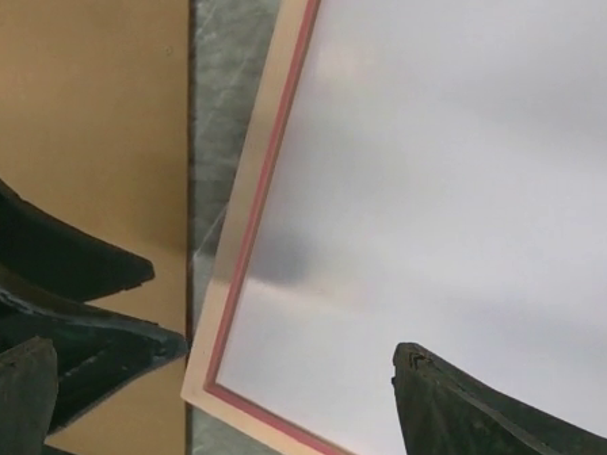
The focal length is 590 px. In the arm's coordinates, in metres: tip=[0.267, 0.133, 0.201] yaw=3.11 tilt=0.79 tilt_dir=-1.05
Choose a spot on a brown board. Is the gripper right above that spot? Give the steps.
Brown board: at (45, 38)
Spot straight below the gripper: (403, 244)
Offset right in the image ≈ -0.242 m
Offset up in the image ≈ 0.122 m
Image right, in the arm's axes = (cos(yaw), sin(yaw)) = (cos(3.11), sin(3.11)) = (-1.000, 0.032)
Image up, in the arm's axes = (-sin(yaw), cos(yaw)) = (-0.032, -1.000)
Move = offset right × image right + offset up × image up = -0.242 × (-1.000, 0.032) + 0.122 × (-0.032, -1.000) = (0.238, -0.130) m
Goal = tip + move = (0.267, 0.133) + (0.238, -0.130) = (0.505, 0.003) m
Length of the move = √(0.238² + (-0.130)²) = 0.271 m
Lined up (within 0.02 m)? 0.271 ≥ 0.02, so no
